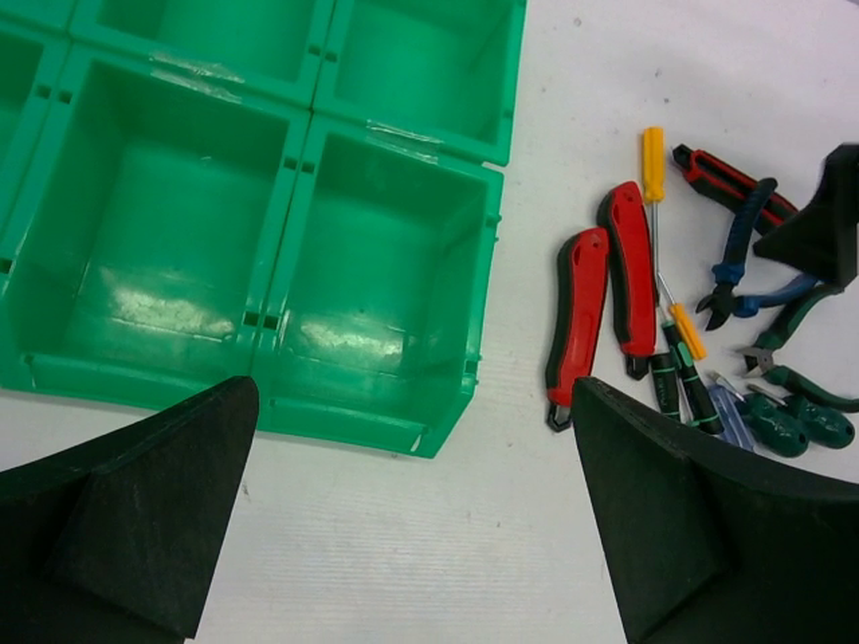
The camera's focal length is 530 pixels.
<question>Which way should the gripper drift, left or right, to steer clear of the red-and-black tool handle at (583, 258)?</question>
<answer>left</answer>
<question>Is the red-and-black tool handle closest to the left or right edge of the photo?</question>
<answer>right</answer>
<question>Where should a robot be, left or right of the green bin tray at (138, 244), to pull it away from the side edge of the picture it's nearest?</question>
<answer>right</answer>
